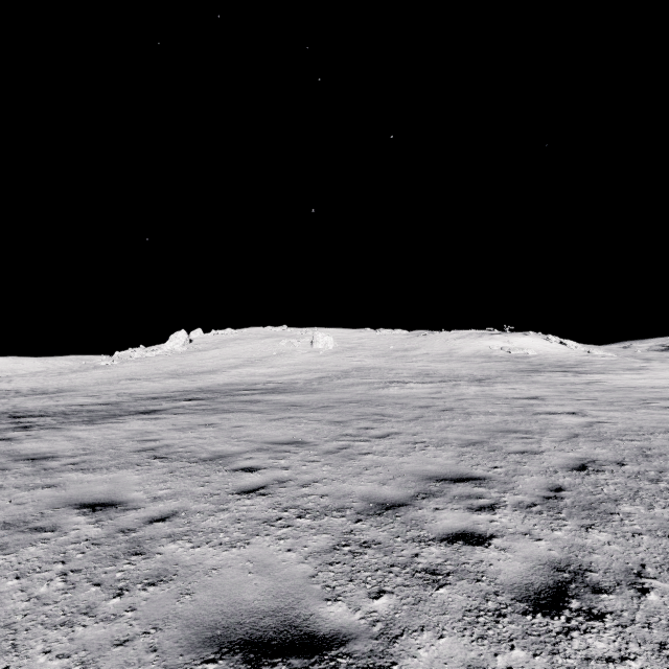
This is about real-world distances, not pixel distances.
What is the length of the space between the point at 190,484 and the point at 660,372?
3084 centimetres

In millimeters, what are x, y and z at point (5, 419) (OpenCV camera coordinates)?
(-13368, 3464, 13602)

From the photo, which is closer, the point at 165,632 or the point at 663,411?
the point at 165,632

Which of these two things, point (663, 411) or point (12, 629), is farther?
point (663, 411)

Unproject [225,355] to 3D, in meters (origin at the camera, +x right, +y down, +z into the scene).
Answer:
(-13.82, 2.71, 42.31)

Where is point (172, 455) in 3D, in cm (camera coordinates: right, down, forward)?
(-363, 272, 753)

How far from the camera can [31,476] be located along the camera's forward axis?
6414mm

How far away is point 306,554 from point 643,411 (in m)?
12.9

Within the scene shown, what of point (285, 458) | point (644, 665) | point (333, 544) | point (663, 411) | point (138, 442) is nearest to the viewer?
point (644, 665)

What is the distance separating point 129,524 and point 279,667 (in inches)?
124

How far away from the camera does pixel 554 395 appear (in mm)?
14648

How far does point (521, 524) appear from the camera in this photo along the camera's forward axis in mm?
4145

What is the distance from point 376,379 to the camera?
2241 cm

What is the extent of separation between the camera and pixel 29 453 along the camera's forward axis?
8109mm

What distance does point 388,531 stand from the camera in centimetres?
405

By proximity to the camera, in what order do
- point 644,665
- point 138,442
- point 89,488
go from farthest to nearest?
point 138,442, point 89,488, point 644,665

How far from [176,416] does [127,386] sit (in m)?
19.1

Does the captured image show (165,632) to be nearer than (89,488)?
Yes

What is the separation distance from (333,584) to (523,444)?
624 cm

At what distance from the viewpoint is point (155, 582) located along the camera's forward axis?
3.23 metres

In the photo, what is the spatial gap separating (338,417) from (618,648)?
9074 mm

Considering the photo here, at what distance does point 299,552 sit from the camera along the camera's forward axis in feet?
12.0

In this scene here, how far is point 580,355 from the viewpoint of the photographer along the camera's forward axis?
113 ft
